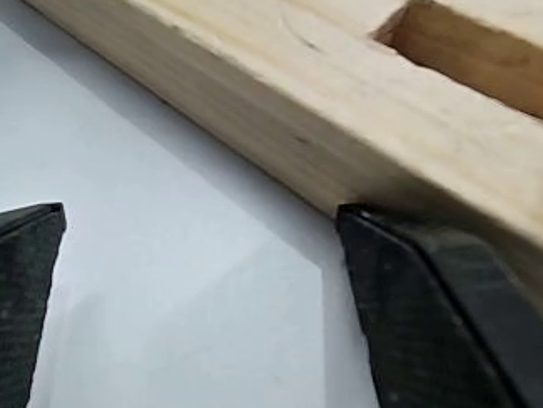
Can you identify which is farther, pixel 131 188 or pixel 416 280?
pixel 131 188

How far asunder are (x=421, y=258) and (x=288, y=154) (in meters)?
0.04

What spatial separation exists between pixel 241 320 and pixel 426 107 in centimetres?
5.0

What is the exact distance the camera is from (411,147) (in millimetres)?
82

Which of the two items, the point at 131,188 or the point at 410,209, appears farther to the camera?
the point at 131,188

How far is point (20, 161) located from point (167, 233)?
0.04 metres

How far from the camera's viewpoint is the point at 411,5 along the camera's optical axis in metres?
0.10

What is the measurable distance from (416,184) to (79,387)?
6.9 centimetres

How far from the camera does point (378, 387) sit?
0.280ft

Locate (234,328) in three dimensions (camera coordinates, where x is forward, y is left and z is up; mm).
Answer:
(96, 7, -23)

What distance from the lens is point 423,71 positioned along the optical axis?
0.294ft

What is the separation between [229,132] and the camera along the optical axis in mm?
113

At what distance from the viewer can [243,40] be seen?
0.311ft

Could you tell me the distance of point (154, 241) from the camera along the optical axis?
0.10 meters

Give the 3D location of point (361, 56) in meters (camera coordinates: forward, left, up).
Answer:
(0.092, -0.016, 0.026)

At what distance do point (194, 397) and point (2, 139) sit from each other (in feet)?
0.26

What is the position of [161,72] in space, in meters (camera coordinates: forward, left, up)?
(0.115, 0.026, 0.031)

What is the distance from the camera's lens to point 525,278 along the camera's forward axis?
8.0 cm

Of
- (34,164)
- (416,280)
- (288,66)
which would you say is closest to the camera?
(416,280)

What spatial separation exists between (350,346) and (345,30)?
2.25 inches

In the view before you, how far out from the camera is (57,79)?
0.424ft

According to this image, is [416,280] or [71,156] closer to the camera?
[416,280]

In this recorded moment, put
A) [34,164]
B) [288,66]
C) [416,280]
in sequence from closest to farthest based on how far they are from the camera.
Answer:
1. [416,280]
2. [288,66]
3. [34,164]
